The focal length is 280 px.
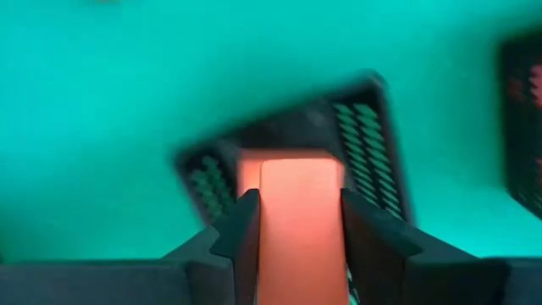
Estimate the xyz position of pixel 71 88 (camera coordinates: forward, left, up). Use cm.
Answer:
(18.3, 13.6, 4.5)

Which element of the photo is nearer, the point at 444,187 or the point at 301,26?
the point at 301,26

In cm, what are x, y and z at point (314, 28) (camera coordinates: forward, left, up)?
(19.5, -3.0, 9.1)

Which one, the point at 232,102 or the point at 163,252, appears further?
the point at 163,252

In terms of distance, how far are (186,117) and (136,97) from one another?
3.6 cm

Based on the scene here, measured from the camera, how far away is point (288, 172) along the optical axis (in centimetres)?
9.3

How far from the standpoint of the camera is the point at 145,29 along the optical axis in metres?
0.179

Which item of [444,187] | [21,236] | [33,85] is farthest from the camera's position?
[444,187]

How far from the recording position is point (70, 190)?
0.662ft

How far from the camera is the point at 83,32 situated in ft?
0.574

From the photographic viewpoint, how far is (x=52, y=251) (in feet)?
0.689

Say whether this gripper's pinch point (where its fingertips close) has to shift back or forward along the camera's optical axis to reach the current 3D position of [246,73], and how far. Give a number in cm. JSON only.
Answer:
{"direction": "forward", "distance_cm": 8.6}

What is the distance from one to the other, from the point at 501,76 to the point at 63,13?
1.003ft

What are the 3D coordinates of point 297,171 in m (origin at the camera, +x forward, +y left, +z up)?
(0.093, -0.008, -0.006)

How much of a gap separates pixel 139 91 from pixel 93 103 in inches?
1.27

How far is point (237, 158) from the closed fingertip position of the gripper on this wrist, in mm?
83

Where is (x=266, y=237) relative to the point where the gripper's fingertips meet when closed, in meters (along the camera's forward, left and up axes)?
(-0.023, 0.012, -0.007)

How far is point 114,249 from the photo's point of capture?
0.717 feet

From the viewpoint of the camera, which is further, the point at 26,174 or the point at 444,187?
the point at 444,187

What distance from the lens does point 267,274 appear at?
8.5cm

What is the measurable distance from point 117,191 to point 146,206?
0.078ft

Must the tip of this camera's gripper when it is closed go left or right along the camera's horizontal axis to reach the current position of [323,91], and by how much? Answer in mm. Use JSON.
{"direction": "right", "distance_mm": 27}

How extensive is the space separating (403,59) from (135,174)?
0.729ft

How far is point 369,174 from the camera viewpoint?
0.193m

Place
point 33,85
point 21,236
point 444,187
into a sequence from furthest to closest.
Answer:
point 444,187 → point 21,236 → point 33,85

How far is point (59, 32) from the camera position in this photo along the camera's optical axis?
17.3 centimetres

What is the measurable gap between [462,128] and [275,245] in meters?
0.220
